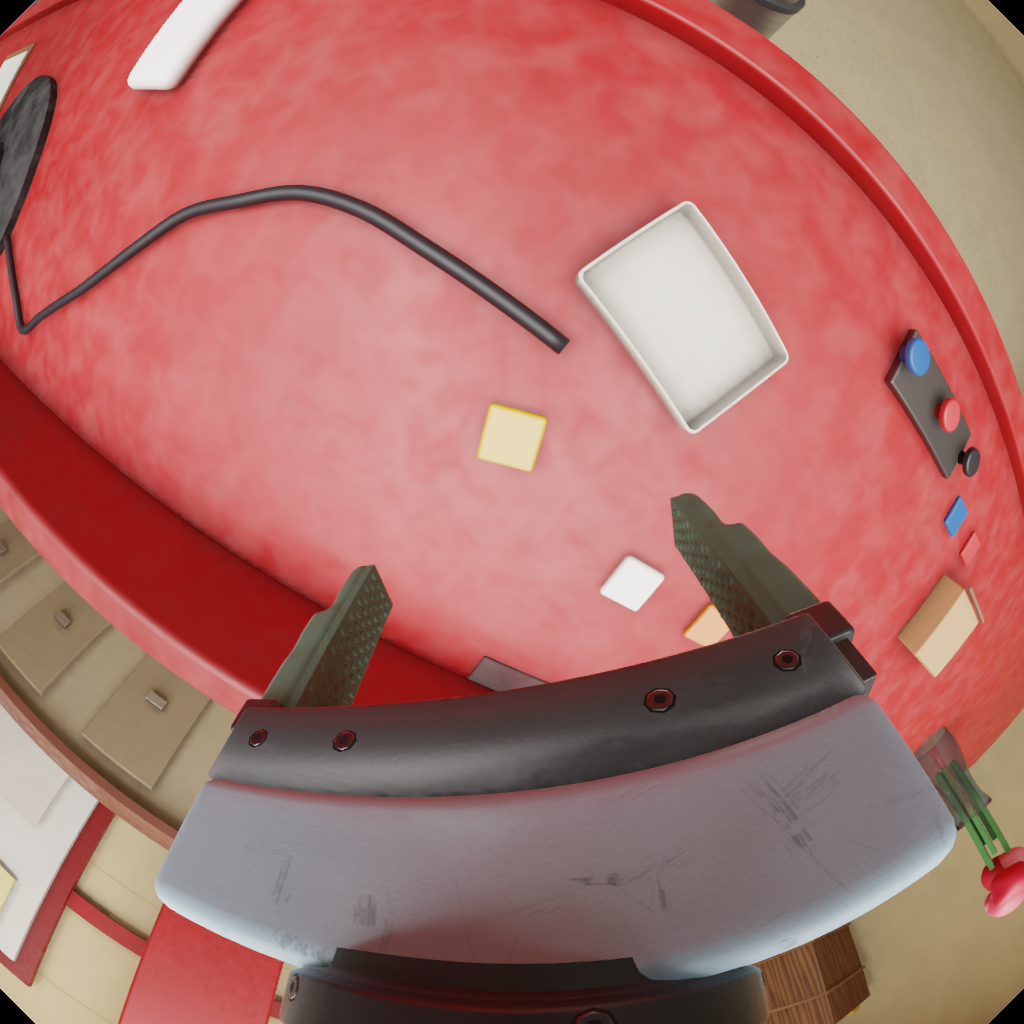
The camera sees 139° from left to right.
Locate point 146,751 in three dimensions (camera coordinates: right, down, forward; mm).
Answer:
(-1515, 993, 1072)

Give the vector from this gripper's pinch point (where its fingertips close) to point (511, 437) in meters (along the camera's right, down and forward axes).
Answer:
(-0.004, -0.078, 0.193)

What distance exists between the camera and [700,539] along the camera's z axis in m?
0.116

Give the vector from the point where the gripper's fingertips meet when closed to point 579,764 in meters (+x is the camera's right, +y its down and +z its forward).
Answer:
(0.005, 0.017, -0.104)

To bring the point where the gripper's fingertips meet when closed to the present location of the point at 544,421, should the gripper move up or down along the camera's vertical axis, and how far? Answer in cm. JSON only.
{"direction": "up", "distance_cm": 9.0}

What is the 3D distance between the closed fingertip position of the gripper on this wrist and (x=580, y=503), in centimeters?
23.4

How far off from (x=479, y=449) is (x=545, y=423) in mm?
59

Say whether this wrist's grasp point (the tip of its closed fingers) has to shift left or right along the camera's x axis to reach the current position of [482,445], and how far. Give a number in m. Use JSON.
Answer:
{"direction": "left", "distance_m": 0.029}

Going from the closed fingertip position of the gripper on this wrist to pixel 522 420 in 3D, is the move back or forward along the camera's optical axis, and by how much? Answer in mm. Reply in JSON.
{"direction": "forward", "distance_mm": 187}

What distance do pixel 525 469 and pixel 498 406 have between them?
0.058 m

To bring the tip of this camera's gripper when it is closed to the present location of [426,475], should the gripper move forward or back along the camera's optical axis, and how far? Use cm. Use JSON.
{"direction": "forward", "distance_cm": 21.8}

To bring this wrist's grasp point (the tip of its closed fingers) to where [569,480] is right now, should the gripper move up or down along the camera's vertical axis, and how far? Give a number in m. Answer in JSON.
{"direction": "up", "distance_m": 0.044}

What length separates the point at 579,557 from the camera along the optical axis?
1.309 feet

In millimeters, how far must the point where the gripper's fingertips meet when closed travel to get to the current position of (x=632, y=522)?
256

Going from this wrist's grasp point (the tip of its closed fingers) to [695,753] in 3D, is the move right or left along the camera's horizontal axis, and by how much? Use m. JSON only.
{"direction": "right", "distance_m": 0.019}

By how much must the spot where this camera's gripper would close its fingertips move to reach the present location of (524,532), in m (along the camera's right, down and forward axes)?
(0.007, 0.003, 0.238)

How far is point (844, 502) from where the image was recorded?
36.9cm

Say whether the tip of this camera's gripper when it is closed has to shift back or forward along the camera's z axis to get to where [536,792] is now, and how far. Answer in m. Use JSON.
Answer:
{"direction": "back", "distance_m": 0.107}

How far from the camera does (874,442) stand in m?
0.340
